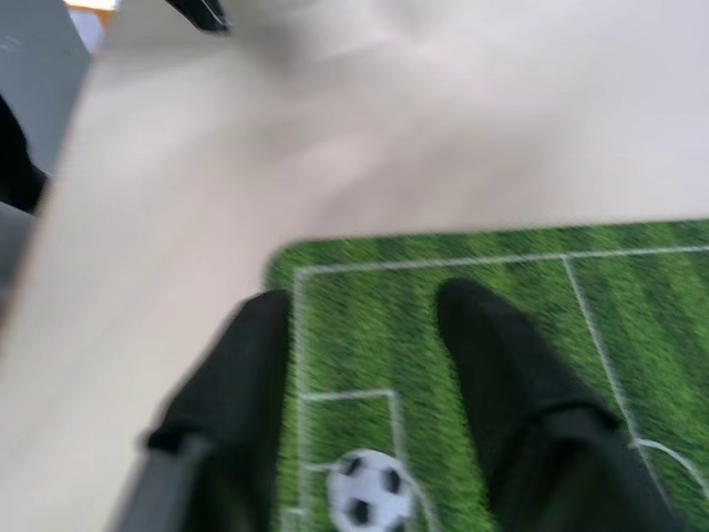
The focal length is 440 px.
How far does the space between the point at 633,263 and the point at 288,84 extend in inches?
7.05

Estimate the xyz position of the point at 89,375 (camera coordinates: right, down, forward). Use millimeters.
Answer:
(-87, 37, 145)

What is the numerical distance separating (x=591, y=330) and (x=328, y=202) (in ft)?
0.379

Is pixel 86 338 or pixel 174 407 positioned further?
pixel 86 338

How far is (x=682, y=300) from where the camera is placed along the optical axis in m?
0.169

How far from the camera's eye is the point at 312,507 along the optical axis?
0.131 metres

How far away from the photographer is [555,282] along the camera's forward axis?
0.174m

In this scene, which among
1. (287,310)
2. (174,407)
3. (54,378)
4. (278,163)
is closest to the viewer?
(174,407)

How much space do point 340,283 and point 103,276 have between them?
0.089m

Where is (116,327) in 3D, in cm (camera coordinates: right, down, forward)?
(-8.2, 2.2, 15.4)

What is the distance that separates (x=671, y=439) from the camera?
0.467ft

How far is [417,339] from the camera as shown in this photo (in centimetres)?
16.2

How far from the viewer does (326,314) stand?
0.538 ft

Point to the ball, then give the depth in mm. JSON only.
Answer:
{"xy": [370, 487], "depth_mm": 131}

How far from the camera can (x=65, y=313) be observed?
154mm

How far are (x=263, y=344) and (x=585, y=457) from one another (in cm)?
4.9

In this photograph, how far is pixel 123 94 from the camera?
21.3 cm

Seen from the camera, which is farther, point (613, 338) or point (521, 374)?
point (613, 338)
